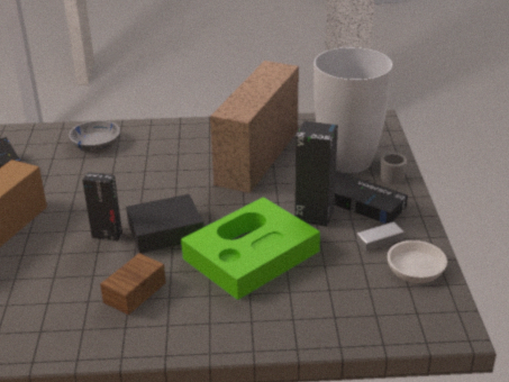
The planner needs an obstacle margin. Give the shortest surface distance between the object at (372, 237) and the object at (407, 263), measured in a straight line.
1.7 centimeters
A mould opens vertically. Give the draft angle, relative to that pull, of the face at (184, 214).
90°
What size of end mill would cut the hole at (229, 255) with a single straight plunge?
2.5 centimeters
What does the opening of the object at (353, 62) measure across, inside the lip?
9.7 centimeters
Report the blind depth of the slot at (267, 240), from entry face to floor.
0.3 centimeters
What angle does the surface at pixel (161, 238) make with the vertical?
0°
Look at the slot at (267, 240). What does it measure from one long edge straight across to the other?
2.1 centimeters
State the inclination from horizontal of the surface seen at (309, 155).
90°
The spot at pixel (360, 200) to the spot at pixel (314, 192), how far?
7.0 centimeters
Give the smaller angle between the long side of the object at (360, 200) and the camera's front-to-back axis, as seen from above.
54°
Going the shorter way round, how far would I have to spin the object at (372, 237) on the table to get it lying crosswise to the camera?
25°
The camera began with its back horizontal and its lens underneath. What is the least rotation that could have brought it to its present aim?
57°
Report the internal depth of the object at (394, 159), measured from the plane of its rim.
2.4 centimeters
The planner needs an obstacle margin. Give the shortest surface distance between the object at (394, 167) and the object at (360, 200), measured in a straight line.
3.6 centimeters
